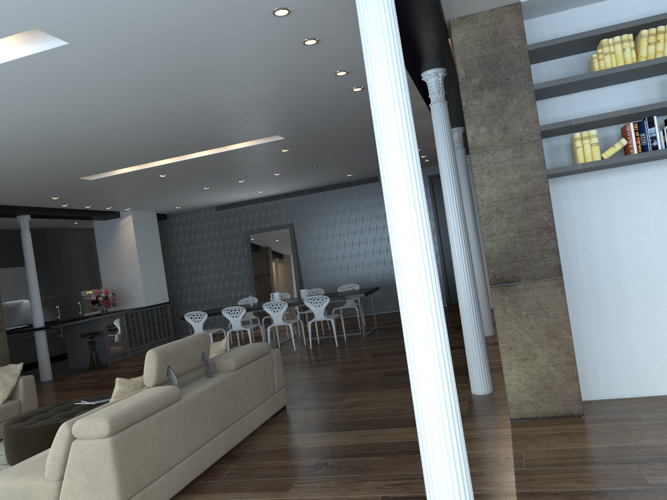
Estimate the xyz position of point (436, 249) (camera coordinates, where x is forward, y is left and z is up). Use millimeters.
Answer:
(12354, -2194, 21)

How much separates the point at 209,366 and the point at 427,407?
2692 millimetres

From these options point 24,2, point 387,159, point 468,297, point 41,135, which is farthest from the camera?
point 41,135

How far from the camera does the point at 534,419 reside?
4.21 m

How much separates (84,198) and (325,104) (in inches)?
219

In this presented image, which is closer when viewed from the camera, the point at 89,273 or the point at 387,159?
the point at 387,159

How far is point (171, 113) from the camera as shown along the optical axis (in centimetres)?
560

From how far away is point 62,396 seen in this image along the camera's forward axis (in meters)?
8.22

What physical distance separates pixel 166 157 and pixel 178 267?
6928 millimetres

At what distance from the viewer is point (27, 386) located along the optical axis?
20.7 feet

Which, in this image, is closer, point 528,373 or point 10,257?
point 528,373

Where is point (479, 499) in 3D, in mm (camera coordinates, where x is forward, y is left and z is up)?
(3071, -778, -1325)

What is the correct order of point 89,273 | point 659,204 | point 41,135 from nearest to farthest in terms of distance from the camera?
point 659,204, point 41,135, point 89,273

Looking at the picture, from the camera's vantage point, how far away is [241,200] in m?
13.4

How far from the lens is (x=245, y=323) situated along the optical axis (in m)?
13.6

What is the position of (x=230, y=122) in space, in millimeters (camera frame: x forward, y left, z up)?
(6244, 1116, 1384)

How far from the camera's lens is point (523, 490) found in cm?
309

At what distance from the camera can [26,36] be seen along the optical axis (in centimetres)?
379

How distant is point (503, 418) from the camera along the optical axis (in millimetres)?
4346

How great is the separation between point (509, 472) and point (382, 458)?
883 mm

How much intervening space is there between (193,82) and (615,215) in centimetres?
352

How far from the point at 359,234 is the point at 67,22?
9.68 metres

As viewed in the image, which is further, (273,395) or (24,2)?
(273,395)
